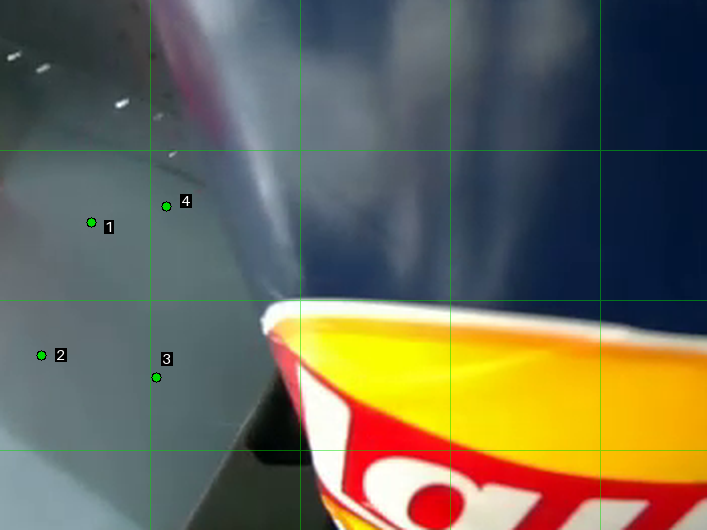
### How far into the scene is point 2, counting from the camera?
39.5 cm

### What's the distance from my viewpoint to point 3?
37.0 cm

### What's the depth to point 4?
44.5 cm

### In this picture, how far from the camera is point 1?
45.0 cm

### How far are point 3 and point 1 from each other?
13.3 cm

